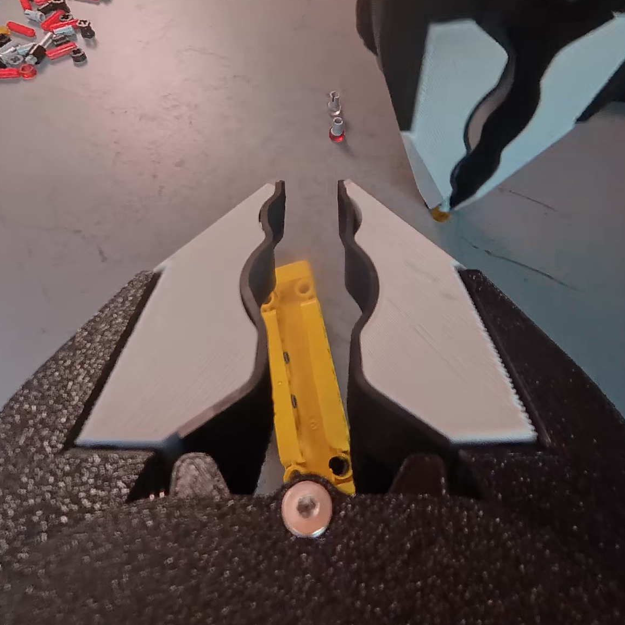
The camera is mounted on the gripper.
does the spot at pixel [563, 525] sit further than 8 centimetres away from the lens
No
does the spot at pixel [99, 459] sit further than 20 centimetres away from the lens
No
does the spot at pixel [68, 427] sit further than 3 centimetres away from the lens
Yes
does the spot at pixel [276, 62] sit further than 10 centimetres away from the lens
Yes
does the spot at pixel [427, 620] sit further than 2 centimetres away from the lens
Yes
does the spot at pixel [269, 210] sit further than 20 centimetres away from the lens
No
